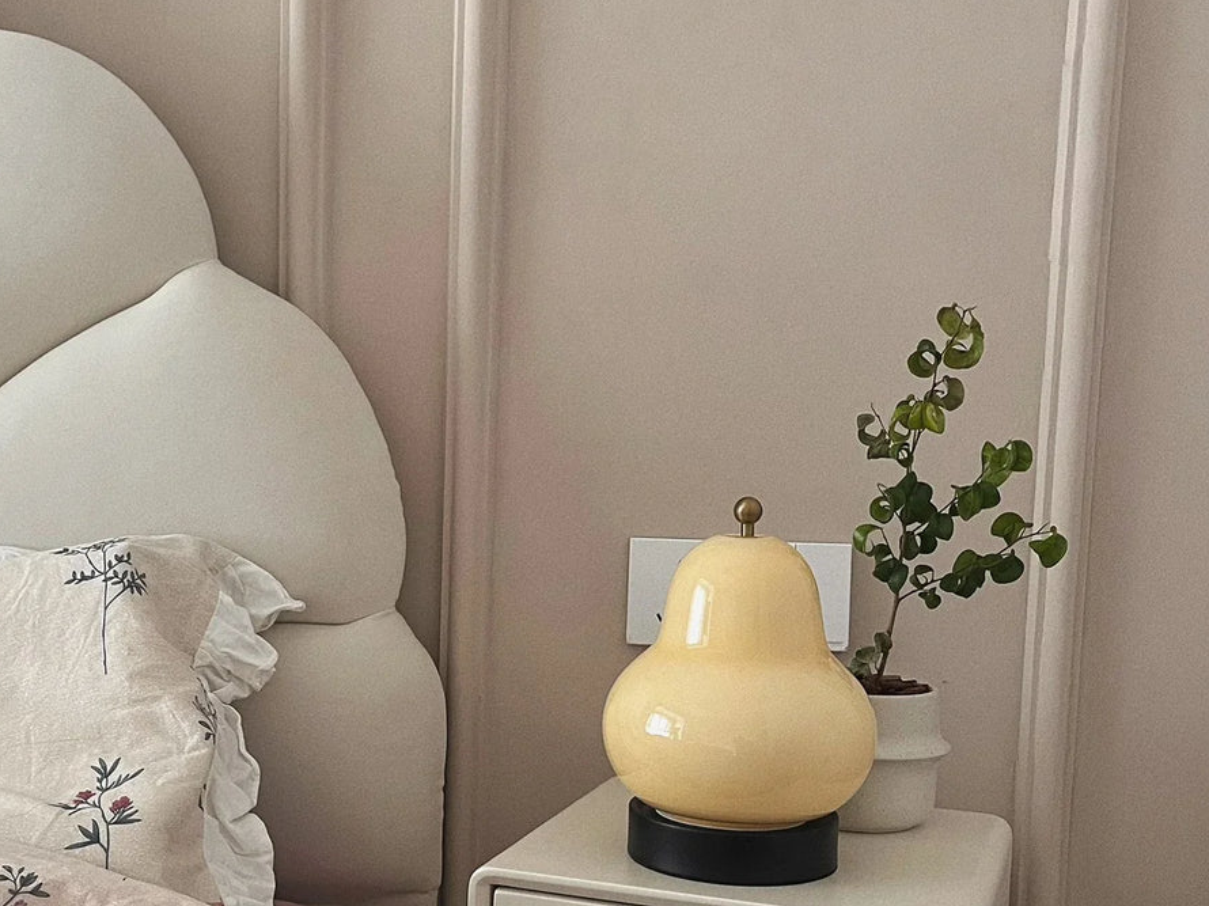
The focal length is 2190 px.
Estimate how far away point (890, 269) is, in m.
1.77
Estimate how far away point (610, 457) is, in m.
1.82
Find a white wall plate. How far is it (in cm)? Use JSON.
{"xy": [670, 560], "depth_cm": 180.3}
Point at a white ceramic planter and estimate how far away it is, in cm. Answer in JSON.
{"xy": [898, 766], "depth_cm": 159.5}
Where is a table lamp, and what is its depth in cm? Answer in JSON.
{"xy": [739, 719], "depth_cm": 145.3}
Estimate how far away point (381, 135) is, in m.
1.85
